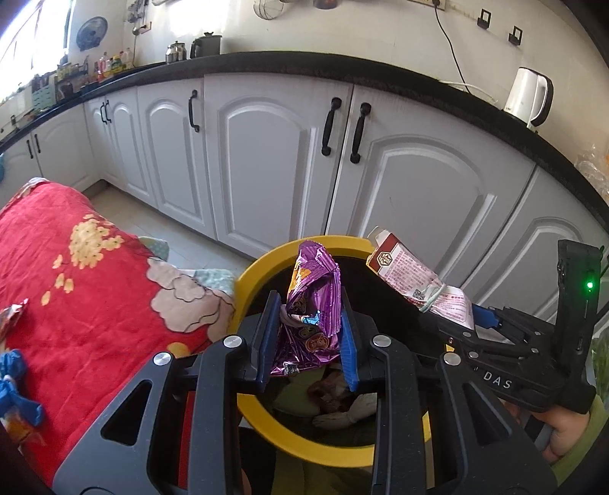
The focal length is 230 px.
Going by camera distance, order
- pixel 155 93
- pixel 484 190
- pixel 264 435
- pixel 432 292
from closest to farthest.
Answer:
pixel 264 435, pixel 432 292, pixel 484 190, pixel 155 93

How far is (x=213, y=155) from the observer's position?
0.607 m

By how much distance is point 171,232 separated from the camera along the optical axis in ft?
3.177

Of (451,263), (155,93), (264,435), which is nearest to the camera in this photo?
(264,435)

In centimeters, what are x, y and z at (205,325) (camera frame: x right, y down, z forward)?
(-7.4, 6.2, 15.7)

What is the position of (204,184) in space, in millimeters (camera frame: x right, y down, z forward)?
(-324, -188, 700)

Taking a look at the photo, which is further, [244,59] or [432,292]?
[244,59]

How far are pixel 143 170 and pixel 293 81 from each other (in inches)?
32.20

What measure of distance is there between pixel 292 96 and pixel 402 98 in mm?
223

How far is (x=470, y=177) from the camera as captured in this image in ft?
1.174

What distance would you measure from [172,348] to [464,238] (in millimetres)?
547

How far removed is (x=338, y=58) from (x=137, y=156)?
926 mm

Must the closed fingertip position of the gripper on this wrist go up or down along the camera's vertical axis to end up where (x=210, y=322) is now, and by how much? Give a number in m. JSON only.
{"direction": "down", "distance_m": 0.026}

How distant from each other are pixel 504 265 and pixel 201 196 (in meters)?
0.927

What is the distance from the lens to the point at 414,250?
1.692 ft

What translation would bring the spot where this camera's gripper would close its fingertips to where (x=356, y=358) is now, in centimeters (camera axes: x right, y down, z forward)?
(1.8, 0.4, -6.0)

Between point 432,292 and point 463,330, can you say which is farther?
point 432,292

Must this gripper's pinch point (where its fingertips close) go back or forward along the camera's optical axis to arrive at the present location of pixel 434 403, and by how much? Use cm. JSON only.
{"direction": "back", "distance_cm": 7.6}

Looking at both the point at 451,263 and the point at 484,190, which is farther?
the point at 451,263

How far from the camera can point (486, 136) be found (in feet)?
0.968

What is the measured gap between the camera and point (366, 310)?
0.357 meters

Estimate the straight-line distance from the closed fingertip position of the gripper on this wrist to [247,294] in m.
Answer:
0.124

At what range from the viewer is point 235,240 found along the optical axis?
0.810 m

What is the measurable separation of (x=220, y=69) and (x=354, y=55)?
613 mm

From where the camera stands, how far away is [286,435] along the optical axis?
137mm

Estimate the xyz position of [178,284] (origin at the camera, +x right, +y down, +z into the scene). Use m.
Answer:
(-0.104, 0.035, 0.173)

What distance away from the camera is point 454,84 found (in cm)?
59.7
